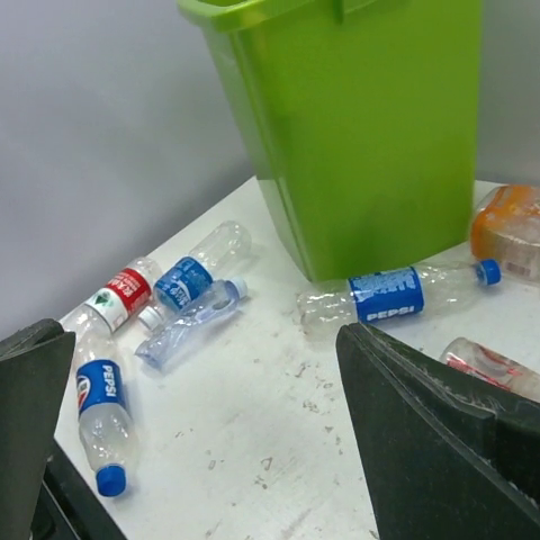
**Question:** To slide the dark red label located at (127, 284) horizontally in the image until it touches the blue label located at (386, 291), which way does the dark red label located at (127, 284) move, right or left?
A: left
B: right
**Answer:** B

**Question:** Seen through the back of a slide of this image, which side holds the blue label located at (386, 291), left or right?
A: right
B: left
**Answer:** B

